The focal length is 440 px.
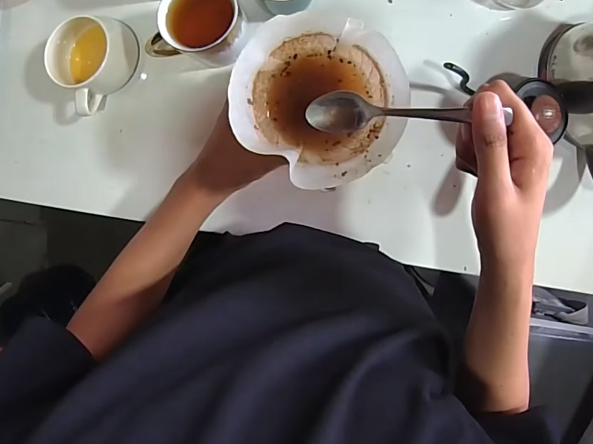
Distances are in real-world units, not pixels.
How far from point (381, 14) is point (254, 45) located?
0.229 meters

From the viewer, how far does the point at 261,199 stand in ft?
1.556

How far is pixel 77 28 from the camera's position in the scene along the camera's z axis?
41.6 centimetres

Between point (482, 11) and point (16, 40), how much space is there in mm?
574

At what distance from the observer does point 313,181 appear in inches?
11.33

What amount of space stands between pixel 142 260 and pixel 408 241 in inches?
11.05

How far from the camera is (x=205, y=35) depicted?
409 millimetres

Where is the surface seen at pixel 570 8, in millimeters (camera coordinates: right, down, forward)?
(340, -268, 414)

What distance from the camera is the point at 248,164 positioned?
0.360 meters

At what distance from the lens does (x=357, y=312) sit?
31.0cm

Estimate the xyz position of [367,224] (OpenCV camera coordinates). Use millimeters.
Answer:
(77, 3, 473)

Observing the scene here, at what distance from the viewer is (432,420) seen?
231 mm

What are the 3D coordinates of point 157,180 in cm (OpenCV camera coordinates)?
(-15.5, -4.7, 47.0)

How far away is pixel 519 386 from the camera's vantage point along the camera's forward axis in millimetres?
342

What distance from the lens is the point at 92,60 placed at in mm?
446
